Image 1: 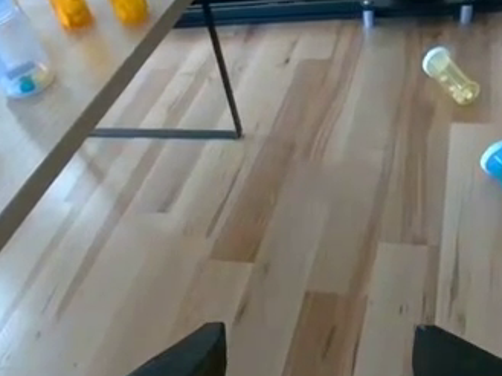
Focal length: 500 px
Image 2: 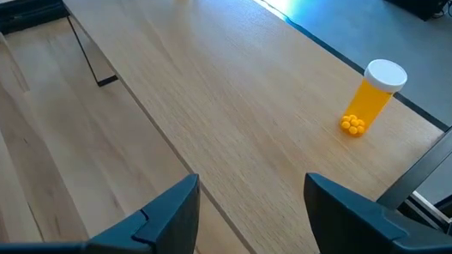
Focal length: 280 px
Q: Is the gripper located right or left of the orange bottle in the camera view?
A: left
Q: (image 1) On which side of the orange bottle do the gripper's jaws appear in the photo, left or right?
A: right
